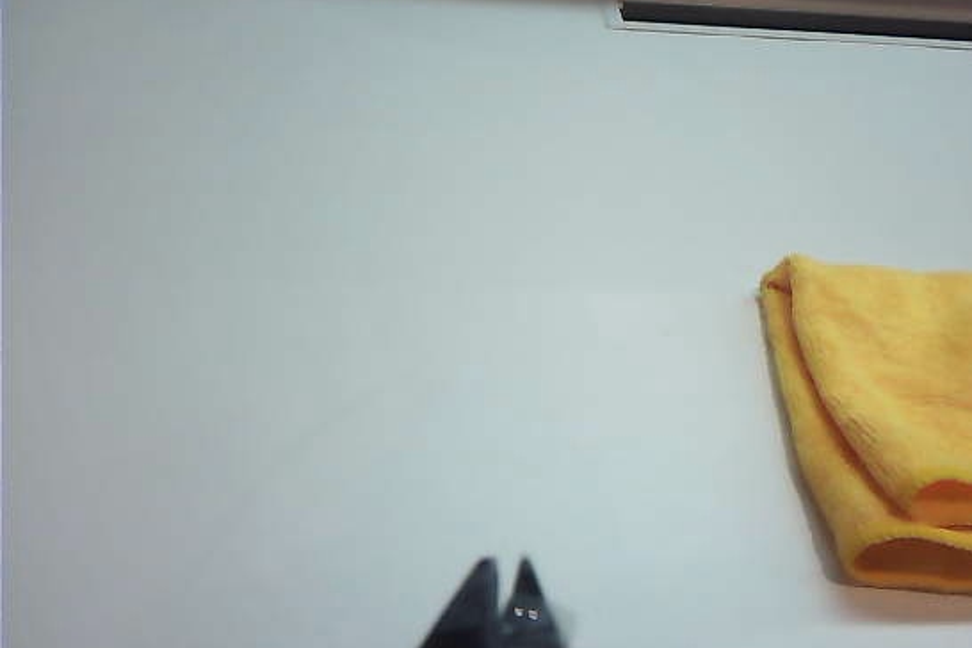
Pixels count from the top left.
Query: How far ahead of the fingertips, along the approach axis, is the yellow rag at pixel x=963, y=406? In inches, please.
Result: 6.6 in
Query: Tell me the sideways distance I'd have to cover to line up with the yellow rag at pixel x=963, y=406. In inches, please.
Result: right: 5.7 in
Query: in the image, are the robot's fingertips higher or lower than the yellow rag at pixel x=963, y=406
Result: lower
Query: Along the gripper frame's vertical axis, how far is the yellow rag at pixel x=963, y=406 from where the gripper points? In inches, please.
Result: down: 4.2 in
